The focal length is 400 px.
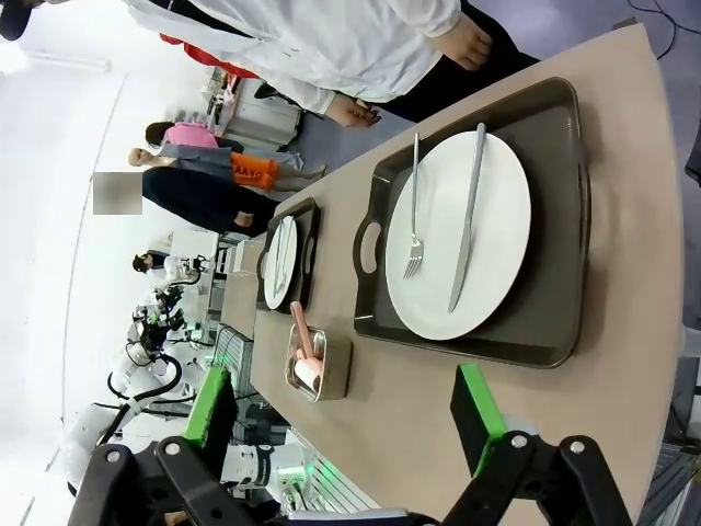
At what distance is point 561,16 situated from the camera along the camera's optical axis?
50.61 inches

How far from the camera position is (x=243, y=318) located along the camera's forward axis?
88.87 inches

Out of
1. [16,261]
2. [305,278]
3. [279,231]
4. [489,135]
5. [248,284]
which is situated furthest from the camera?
[16,261]

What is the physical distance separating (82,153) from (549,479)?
5.134 metres

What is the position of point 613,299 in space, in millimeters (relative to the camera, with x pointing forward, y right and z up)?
(290, 224, -26)

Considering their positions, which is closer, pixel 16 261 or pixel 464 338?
pixel 464 338

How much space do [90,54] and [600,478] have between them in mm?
5567

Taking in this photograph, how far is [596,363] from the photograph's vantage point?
0.293 m

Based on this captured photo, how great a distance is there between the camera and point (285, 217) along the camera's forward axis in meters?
1.112

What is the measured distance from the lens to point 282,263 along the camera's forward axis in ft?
3.537

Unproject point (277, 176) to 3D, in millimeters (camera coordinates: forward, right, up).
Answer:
(3313, -637, 795)

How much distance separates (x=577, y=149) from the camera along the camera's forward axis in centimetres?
32.6

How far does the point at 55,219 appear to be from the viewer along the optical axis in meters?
3.663

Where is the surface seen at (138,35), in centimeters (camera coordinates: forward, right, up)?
(351.7, -243.3, 266.8)

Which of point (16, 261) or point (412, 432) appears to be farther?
point (16, 261)

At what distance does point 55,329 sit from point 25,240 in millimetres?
1094

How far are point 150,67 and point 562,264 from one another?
524.5cm

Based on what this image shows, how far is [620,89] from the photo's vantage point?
0.296 m

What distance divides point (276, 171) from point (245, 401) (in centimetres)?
200.0

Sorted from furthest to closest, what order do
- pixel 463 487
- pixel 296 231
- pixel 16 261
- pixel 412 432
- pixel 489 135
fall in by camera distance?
pixel 16 261 → pixel 296 231 → pixel 412 432 → pixel 489 135 → pixel 463 487

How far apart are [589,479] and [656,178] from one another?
299 millimetres

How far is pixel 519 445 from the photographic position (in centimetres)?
9.7

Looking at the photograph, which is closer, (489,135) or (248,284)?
(489,135)
